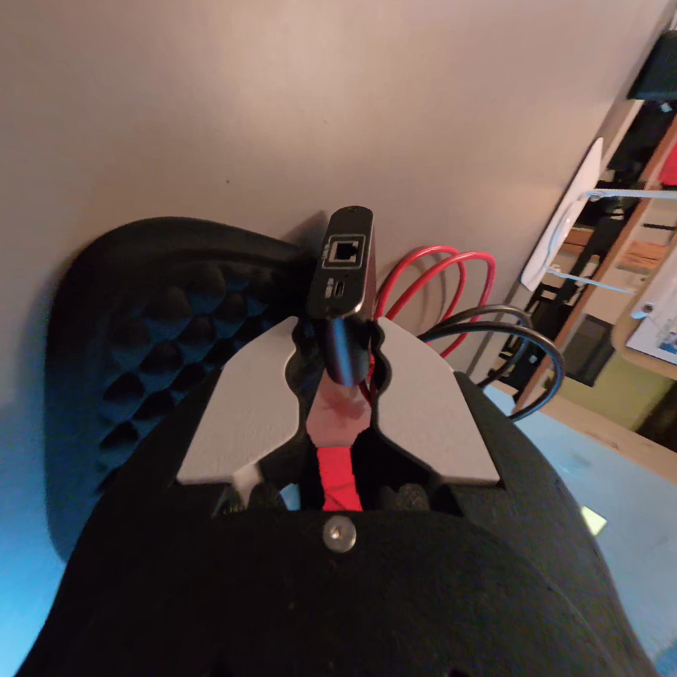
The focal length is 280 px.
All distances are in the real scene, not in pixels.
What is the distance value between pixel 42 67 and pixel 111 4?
0.98 inches

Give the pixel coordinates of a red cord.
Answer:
(475, 255)

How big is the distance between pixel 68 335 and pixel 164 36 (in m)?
0.095

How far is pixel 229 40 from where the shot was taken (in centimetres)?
9.4

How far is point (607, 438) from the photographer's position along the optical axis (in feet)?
12.797

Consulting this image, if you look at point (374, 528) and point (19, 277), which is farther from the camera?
point (19, 277)

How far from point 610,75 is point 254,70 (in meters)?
0.490

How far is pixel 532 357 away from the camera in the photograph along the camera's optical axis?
154.1 cm

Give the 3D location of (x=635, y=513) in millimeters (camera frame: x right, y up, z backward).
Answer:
(3537, -2078, -3377)

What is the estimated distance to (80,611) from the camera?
0.044 metres

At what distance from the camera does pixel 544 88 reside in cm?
25.0

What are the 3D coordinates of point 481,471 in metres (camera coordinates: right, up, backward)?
(0.032, -0.030, -0.065)

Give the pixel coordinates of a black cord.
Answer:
(542,340)

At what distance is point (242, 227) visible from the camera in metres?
0.124

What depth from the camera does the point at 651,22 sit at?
1.172 ft

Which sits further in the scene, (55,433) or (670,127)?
(670,127)

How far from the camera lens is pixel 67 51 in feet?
0.241

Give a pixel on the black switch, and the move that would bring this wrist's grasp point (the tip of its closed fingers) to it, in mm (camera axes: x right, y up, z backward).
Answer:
[342,263], offset (2, 23, 25)

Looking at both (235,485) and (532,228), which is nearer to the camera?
(235,485)
